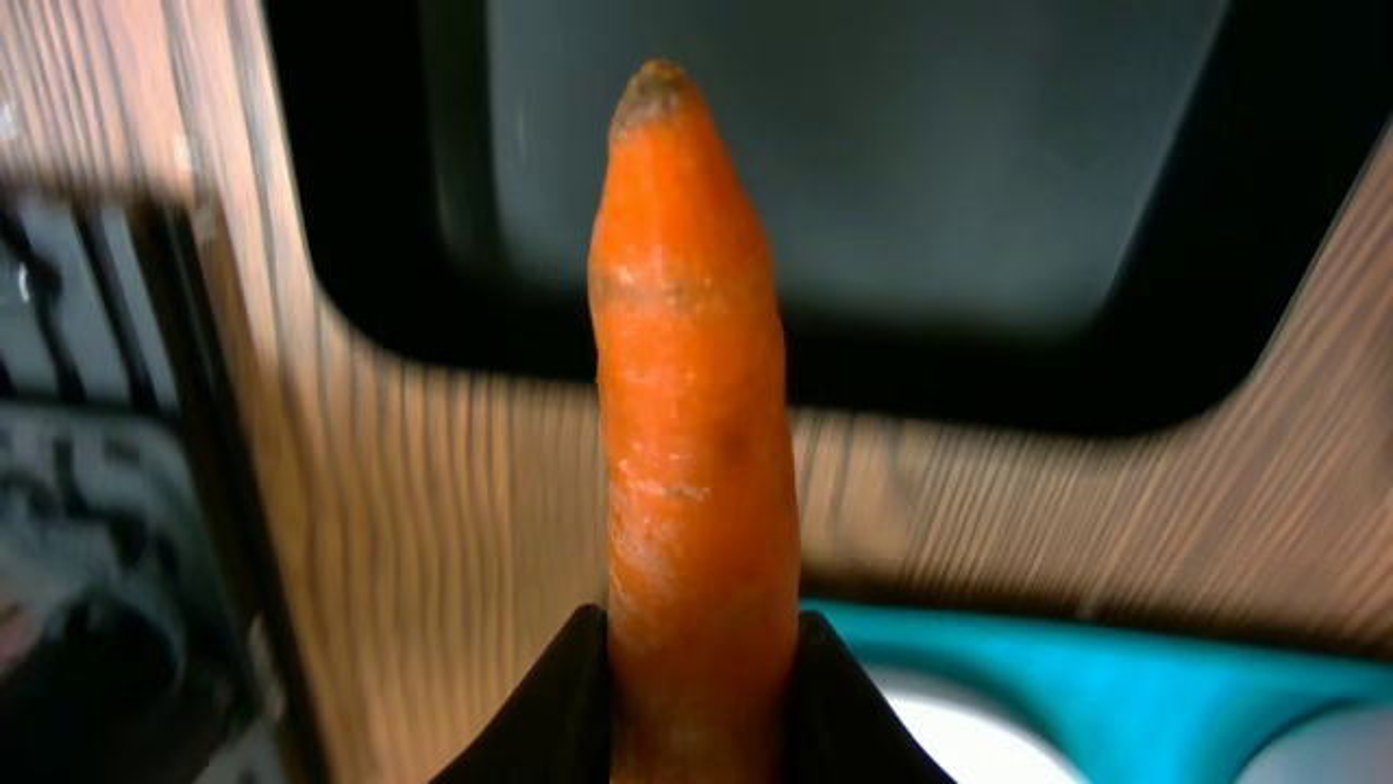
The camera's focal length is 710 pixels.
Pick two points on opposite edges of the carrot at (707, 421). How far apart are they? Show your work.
Physical size: about 1.9 cm
Edges: (604, 426), (784, 418)
Apparent size = sqrt((784 - 604)^2 + (426 - 418)^2) = 180 px
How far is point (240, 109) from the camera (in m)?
0.169
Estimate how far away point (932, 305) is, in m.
0.176
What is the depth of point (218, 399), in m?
0.205
